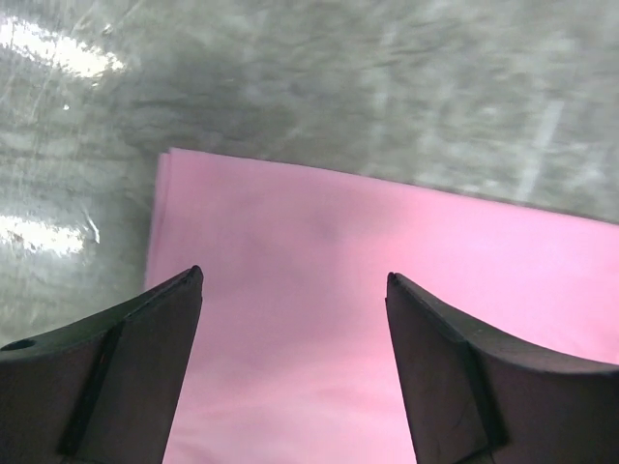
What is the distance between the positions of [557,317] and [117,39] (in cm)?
35.8

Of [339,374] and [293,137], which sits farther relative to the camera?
[339,374]

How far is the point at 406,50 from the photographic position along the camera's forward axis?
0.187 meters

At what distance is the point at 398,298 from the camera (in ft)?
0.429

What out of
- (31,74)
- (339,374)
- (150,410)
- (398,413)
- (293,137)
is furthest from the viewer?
(398,413)

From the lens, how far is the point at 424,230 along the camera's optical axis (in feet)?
0.750

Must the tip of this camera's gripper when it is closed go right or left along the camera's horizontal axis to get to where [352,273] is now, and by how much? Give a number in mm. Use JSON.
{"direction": "right", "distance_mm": 32}

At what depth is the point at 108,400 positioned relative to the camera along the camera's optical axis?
82 mm

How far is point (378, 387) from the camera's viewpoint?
25.8 centimetres

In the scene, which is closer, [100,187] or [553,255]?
[100,187]

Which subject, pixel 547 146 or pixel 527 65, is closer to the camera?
pixel 527 65

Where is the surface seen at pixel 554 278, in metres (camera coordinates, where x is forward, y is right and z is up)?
(0.295, 0.194, -0.035)

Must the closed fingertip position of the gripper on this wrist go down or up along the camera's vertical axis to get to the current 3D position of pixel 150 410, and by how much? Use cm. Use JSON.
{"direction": "down", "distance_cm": 3.1}

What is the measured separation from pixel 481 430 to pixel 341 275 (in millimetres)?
149

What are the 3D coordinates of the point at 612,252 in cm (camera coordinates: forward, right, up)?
(31.3, 25.5, -1.5)

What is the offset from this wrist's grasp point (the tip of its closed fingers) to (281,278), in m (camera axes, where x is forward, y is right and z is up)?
(0.053, -0.008, -0.006)

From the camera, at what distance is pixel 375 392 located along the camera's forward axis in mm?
259

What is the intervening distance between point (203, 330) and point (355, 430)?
14.2 cm

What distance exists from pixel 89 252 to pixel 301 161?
10.4cm

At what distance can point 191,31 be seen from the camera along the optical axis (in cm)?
15.1

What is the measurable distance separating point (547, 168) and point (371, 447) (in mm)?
232

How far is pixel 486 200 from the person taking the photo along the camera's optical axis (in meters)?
0.240

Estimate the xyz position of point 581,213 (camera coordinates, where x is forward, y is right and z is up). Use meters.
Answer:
(0.280, 0.205, 0.016)

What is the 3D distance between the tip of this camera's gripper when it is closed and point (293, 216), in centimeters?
5.2

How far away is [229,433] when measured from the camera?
0.223 meters

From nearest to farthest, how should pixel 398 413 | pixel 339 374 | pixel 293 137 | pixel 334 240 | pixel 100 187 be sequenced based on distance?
pixel 100 187
pixel 293 137
pixel 334 240
pixel 339 374
pixel 398 413

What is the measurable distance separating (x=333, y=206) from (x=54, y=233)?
12.7cm
